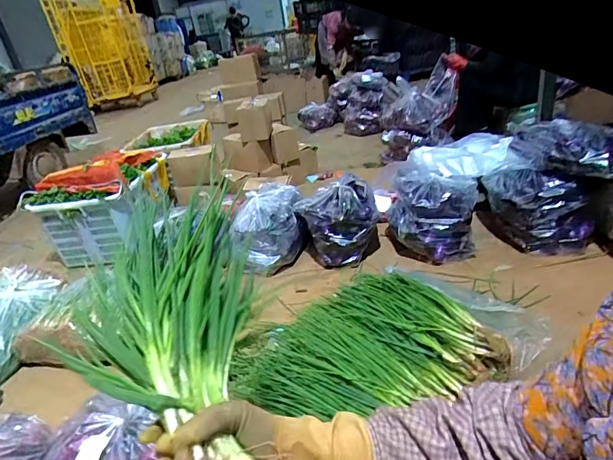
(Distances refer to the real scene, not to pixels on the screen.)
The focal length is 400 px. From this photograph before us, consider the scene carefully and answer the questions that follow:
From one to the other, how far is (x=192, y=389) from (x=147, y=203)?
1784 mm

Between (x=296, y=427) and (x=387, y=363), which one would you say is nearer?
(x=296, y=427)

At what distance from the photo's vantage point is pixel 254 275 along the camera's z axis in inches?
61.75

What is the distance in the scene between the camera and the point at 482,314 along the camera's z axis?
3.133 feet

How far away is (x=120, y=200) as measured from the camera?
1812 mm

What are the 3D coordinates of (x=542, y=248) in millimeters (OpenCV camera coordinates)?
(845, 66, 1452)

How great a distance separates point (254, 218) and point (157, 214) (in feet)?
2.466

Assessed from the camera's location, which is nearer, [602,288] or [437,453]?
[437,453]

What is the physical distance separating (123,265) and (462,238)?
153.7 cm

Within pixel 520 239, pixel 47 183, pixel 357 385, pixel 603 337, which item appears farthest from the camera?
pixel 47 183

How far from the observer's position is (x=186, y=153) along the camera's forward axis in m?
2.278

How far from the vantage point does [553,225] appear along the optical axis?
4.559ft

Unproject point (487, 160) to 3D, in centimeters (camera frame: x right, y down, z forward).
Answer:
(73.3, -28.1, 163.8)

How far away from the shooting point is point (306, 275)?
5.195ft

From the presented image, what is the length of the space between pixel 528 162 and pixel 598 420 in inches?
54.46

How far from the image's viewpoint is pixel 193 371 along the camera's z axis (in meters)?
0.350

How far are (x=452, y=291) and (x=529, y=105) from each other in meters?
1.781

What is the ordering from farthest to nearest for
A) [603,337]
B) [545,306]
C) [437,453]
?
[545,306]
[437,453]
[603,337]

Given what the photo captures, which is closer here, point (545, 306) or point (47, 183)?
point (545, 306)

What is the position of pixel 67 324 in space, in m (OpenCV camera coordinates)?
(-0.764, 0.300, 1.268)

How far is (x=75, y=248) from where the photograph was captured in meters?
1.897

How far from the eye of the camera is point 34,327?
1.255 meters

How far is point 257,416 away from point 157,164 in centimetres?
200.9
